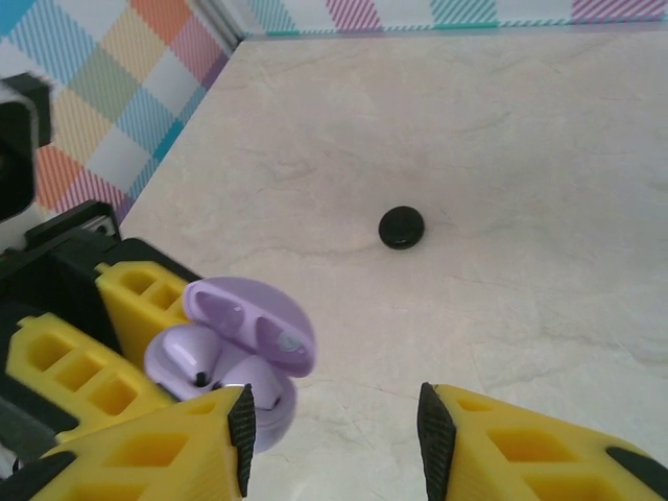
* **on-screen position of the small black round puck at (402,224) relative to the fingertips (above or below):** above
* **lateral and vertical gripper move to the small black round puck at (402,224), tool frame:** right: 0.074 m, down: 0.093 m
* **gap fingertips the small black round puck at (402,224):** 0.353 m
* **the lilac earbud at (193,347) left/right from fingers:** left: 0.041 m
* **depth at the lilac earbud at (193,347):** 0.118 m
